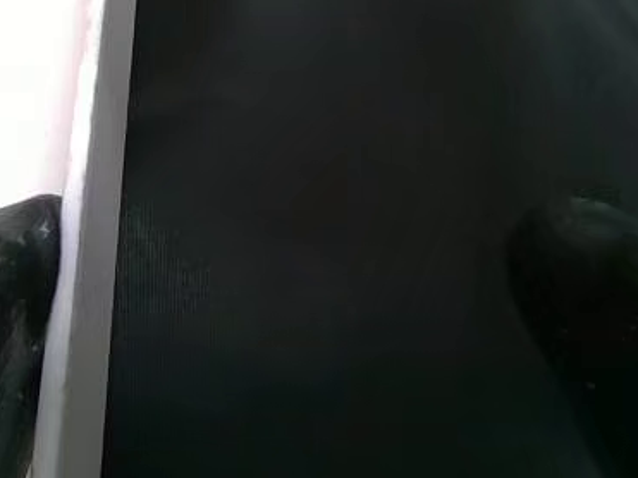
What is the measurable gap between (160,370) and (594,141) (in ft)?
0.29

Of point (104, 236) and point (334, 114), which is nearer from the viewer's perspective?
point (104, 236)

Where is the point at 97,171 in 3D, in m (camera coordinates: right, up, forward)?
(-0.031, 0.009, 0.094)

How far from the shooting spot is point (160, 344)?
115 mm

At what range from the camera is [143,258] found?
12.4 centimetres

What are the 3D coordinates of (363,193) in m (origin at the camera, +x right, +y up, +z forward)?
(0.008, 0.008, 0.130)

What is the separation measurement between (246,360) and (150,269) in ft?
0.08

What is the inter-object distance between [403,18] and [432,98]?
0.078 ft

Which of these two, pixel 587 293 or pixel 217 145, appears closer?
pixel 587 293

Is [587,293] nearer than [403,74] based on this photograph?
Yes

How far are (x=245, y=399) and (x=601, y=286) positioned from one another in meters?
0.06

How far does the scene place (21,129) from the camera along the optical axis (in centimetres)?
13.5

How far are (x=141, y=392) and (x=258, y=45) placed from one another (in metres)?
0.08

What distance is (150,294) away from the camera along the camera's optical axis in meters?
0.12

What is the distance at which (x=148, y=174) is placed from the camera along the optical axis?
0.13 metres

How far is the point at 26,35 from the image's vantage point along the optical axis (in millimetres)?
151

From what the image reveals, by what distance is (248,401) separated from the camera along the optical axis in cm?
11.0

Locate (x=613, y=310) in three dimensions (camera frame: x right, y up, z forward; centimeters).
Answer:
(3.2, -0.7, 8.0)

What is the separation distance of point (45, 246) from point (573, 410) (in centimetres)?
6.4

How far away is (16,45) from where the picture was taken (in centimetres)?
15.0

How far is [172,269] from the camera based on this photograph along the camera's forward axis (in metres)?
0.12
